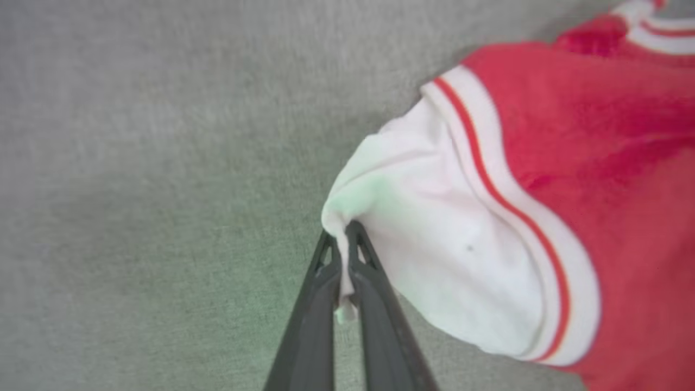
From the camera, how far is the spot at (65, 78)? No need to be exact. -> 13 cm
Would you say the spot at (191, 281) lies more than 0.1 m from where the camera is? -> yep
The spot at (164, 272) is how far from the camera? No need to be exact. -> 13 cm
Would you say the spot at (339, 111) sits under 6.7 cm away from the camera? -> nope
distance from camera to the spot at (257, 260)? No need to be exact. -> 13 cm
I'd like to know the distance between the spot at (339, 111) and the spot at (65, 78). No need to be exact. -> 14 cm
